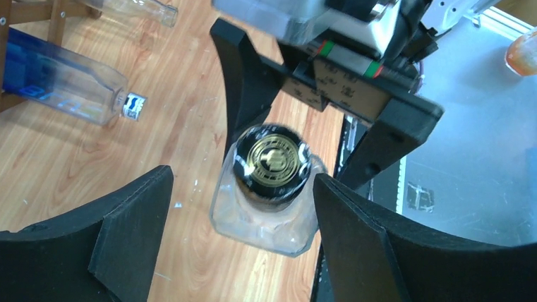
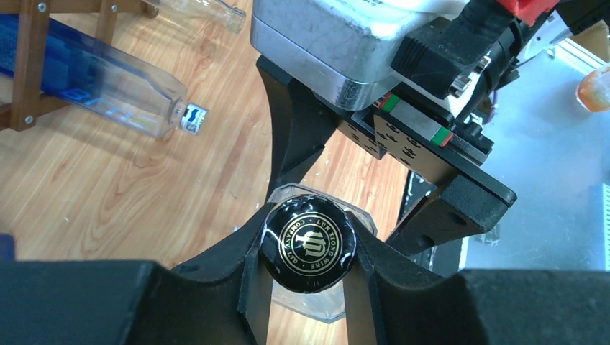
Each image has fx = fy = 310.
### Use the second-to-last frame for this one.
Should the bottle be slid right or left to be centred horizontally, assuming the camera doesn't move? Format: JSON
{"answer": "right"}

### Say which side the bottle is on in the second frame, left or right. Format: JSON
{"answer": "left"}

